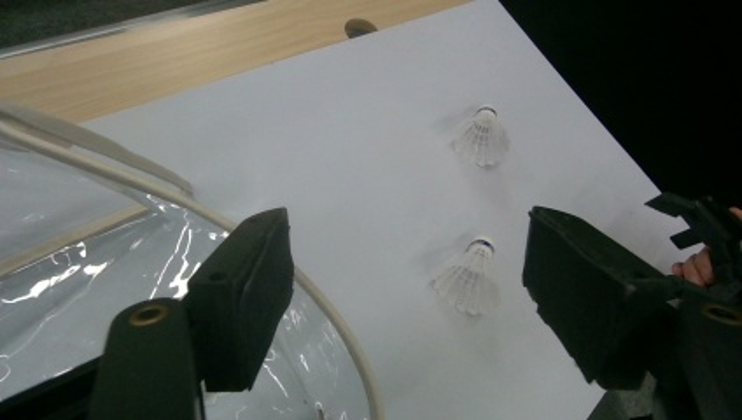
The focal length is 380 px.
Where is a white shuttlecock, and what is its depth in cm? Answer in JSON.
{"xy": [464, 286], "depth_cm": 39.6}
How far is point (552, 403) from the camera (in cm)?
38.1
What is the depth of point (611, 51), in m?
0.611
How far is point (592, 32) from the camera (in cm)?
60.7
